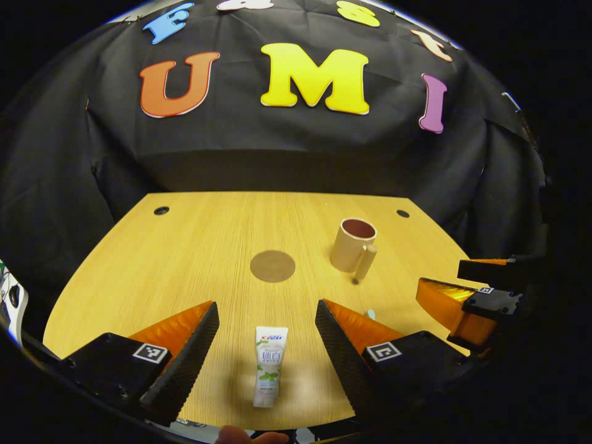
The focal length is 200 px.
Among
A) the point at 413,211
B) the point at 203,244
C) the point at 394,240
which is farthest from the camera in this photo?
the point at 413,211

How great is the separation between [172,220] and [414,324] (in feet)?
1.957

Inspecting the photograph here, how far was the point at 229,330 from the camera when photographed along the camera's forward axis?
0.229m

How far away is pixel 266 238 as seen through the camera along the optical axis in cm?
41.8

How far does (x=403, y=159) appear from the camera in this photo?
23.55 inches

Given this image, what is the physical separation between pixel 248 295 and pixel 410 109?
2.543 feet

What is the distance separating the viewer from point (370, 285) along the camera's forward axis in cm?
33.1

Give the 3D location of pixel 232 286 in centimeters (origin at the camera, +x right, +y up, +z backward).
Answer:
(-10.5, -12.4, -29.9)

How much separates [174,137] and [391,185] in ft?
2.531

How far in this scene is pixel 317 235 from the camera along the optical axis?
0.446 metres

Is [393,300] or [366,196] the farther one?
[366,196]

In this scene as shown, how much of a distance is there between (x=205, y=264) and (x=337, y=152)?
20.23 inches

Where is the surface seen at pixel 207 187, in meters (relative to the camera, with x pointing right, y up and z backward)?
(-0.282, 0.127, -0.573)

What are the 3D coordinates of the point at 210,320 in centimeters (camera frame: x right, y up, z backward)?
(-5.7, -7.9, -11.0)

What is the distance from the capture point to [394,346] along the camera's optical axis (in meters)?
0.068

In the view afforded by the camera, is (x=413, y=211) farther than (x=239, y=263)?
Yes

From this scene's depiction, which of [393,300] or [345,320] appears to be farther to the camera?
[393,300]

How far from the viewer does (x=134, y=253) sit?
1.004 feet

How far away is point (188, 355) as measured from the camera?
6.5 centimetres

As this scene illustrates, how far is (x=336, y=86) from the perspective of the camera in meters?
0.451

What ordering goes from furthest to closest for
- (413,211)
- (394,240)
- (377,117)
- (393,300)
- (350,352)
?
1. (413,211)
2. (377,117)
3. (394,240)
4. (393,300)
5. (350,352)

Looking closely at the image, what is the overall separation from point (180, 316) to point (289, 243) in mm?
320

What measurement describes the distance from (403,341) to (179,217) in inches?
20.67
